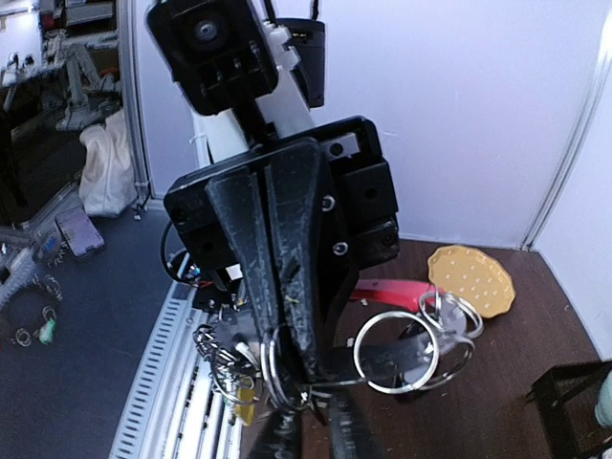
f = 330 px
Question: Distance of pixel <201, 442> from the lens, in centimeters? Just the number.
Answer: 32.7

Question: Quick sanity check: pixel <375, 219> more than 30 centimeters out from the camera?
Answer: no

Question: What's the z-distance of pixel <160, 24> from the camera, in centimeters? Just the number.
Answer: 8.2

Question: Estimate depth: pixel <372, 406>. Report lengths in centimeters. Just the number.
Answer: 39.3

